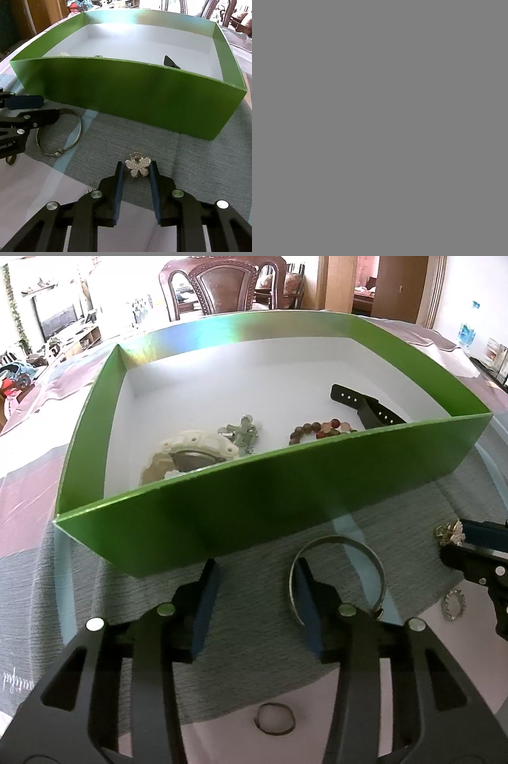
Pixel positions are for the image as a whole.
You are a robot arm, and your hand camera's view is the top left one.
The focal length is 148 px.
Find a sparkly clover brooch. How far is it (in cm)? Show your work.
Position in the image: (137, 167)
Endpoints: (129, 169), (149, 158)
Apparent size = √((149 − 129)² + (169 − 158)²) = 23 px
Actual size ≈ 1.9 cm
Depth = focal length × actual size / apparent size = 148 × 1.9 / 23 = 12.2 cm
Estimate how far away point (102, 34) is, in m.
0.274
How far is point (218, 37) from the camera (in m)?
0.170
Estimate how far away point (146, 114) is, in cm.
14.0
